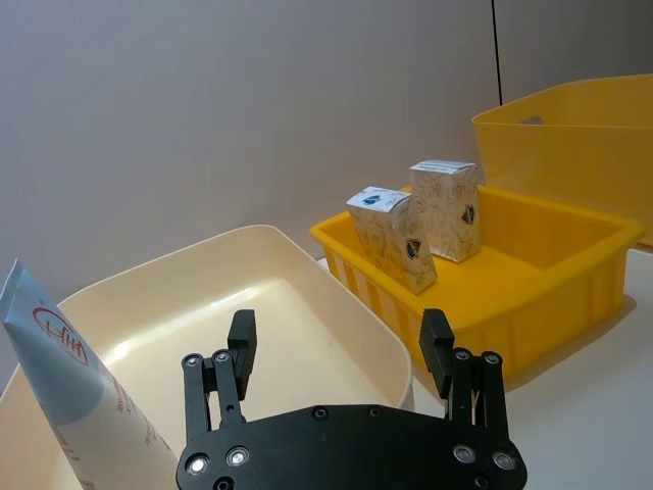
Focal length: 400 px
From where the picture was taken, the surface at (241,21) is about 41.6 cm away.
Measured from the camera, the surface at (43,405) is 18.0 cm away.
The surface at (408,103) lies at roughly 52.0 cm from the camera.
Taking the surface at (631,424) as the reference, the surface at (120,57) is farther away by 15.0 cm.
Of the two, the surface at (427,137) and the surface at (66,173), the farther is the surface at (427,137).
